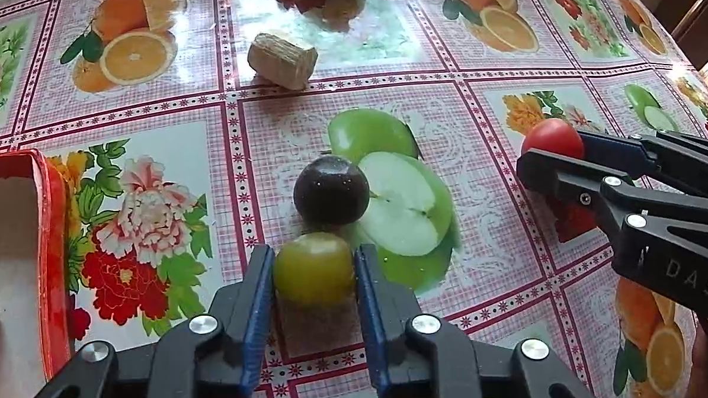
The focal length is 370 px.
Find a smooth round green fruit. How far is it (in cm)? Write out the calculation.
Position in the image: (313, 271)
Edge pixels: (273, 269), (352, 269)
Span in pixels = 352 - 273 = 79 px
Actual span ≈ 2.5 cm
Distance from the camera = focal length * actual span / span in pixels = 370 * 2.5 / 79 = 11.7 cm
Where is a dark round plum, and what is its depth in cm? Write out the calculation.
Position in the image: (332, 191)
Edge pixels: (294, 190), (369, 190)
Span in pixels = 369 - 294 = 75 px
Actual span ≈ 2.7 cm
Distance from the camera = focal length * actual span / span in pixels = 370 * 2.7 / 75 = 13.3 cm
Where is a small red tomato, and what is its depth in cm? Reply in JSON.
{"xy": [553, 135], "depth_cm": 14.1}
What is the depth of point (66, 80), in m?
0.170
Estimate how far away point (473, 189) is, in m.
0.155
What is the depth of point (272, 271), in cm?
11.4
